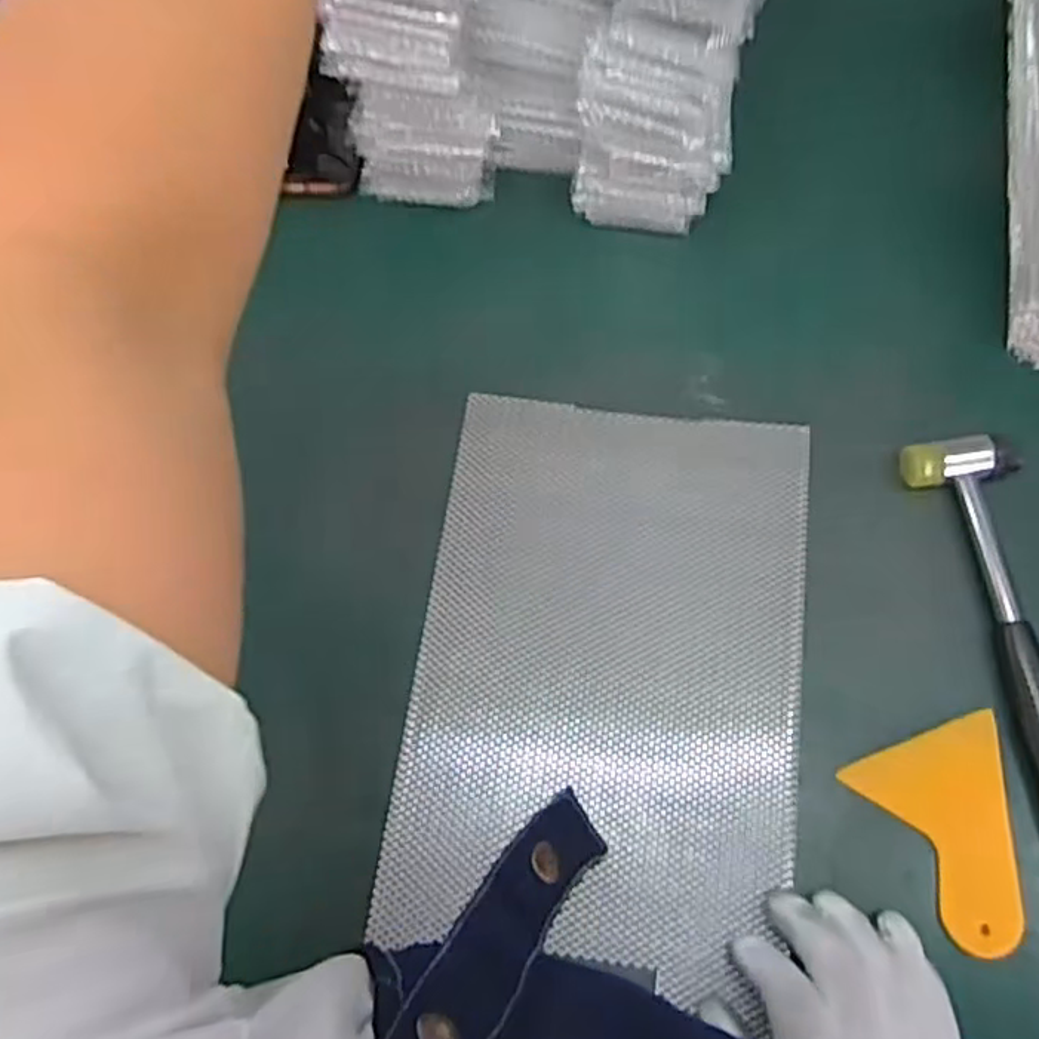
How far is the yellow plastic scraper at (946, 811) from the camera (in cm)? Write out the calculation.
Opposite edges: (912, 737), (1005, 960)
Real span ≈ 11.6 cm
Span in pixels = √((1005 − 912)² + (960 − 737)²) = 242 px
Focal length ≈ 890 px
Distance = focal length × real span / span in pixels = 890 × 11.6 / 242 = 42.7 cm
